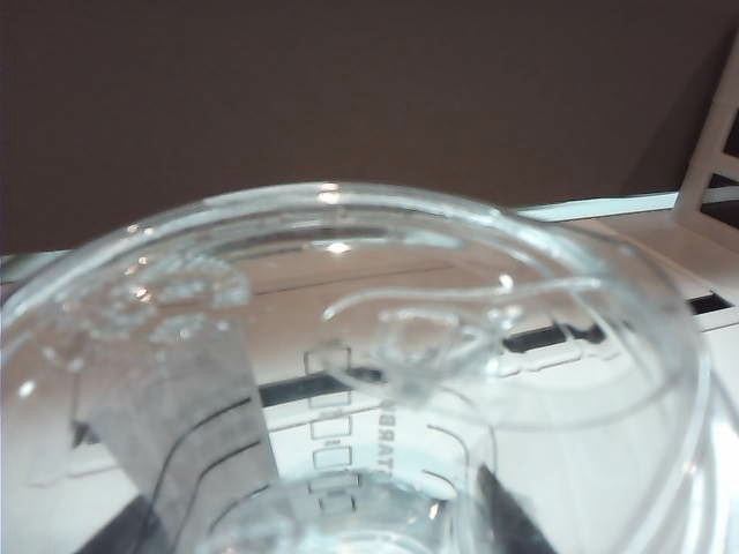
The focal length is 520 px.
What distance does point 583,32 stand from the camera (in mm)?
329

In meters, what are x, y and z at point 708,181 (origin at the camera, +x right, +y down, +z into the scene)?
(0.255, -0.075, 0.408)

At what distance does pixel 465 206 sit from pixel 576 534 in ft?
0.744

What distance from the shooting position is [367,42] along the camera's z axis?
28.3cm

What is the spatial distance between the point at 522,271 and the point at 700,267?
0.458 ft

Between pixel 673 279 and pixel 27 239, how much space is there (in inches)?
15.32

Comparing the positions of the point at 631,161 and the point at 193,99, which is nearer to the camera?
the point at 193,99

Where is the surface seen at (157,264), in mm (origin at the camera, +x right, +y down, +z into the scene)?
(-129, -8, 307)

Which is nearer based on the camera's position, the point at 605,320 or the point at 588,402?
the point at 588,402

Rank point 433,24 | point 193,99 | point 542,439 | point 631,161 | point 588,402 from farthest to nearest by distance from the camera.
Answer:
point 631,161 > point 433,24 > point 193,99 > point 588,402 > point 542,439

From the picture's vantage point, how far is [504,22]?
306mm

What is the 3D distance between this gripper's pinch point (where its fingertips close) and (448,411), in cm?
14.5

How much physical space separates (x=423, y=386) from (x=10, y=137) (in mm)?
225

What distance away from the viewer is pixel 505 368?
0.264 meters

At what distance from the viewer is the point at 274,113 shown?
0.285 meters

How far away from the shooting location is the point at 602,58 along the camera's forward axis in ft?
1.129

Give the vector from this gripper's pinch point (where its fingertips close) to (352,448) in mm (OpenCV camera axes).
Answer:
(-1, 29, 111)

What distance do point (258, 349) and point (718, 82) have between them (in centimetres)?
38.1

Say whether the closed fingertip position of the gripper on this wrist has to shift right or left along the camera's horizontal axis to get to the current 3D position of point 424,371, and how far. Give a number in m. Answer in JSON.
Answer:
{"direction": "right", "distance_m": 0.031}

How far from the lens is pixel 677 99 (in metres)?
0.387

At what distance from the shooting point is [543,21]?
0.315 m

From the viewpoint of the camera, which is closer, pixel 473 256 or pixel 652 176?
pixel 473 256

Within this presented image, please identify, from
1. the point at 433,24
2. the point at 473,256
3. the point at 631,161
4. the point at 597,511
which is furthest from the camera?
the point at 631,161

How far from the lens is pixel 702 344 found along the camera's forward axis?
0.291 metres

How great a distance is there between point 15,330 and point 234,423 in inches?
5.15

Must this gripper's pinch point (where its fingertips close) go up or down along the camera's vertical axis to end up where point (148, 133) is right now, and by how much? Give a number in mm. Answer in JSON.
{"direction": "up", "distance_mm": 112}

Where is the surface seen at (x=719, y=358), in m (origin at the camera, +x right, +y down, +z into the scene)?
(0.182, 0.043, 0.281)
